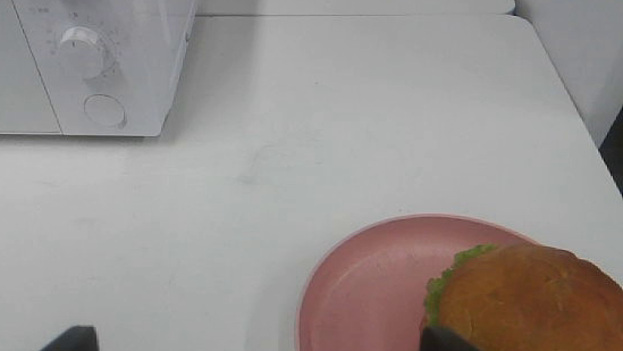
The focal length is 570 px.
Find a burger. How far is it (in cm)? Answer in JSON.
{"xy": [540, 310], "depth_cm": 29.0}
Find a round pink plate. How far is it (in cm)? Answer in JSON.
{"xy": [362, 307], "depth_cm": 40.1}
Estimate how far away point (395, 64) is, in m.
0.612
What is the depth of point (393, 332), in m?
0.388
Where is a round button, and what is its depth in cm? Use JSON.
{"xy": [104, 109], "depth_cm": 50.3}
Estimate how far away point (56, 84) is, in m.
0.486
